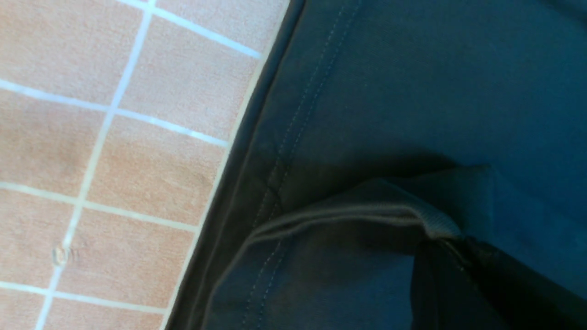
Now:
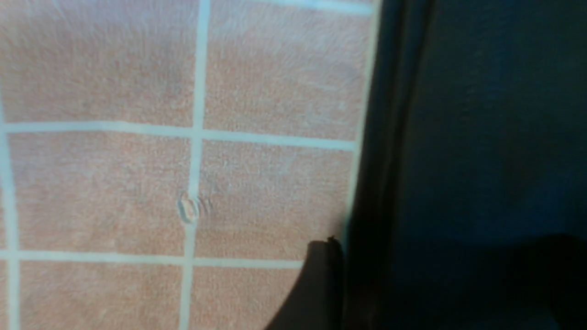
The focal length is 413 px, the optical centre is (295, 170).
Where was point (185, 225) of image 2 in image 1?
[54, 266]
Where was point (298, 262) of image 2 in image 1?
[137, 306]
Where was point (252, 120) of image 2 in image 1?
[125, 200]
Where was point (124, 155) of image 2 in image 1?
[18, 208]
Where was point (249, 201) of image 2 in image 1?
[109, 256]
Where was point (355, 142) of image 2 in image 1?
[197, 227]
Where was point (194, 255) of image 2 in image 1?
[56, 289]
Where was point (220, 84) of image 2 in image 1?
[106, 172]
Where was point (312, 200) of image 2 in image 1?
[158, 262]
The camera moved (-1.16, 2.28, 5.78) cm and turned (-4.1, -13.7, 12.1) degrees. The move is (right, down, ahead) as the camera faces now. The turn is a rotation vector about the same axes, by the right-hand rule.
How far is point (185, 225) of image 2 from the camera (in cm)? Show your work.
In image 1: (54, 266)
Lens distortion: small
With the camera's turn undone = (54, 266) rotated by (4.1, 13.7, -12.1) degrees = (193, 261)
Parallax in y = 261 − 225 = 36 px
Pixels from centre = 261 − 170 = 91 px
Depth = (focal length × move down − pixels from centre × move ahead) / parallax = (413 × 2.28 − 91 × 5.78) / 36 = (941.64 − 525.98) / 36 = 415.66 / 36 = 11.5 cm
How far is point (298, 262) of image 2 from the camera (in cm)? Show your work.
In image 1: (137, 306)
Lens distortion: small
With the camera's turn undone = (137, 306) rotated by (4.1, 13.7, -12.1) degrees = (270, 286)
Parallax in x = 270 − 298 = -28 px
Pixels from centre = 270 − 295 = -25 px
Depth = (focal length × move right − pixels from centre × move ahead) / parallax = (413 × (-1.16) − (-25) × 5.78) / (-28) = (-479.08 − (-144.5)) / (-28) = -334.58 / (-28) = 11.9 cm
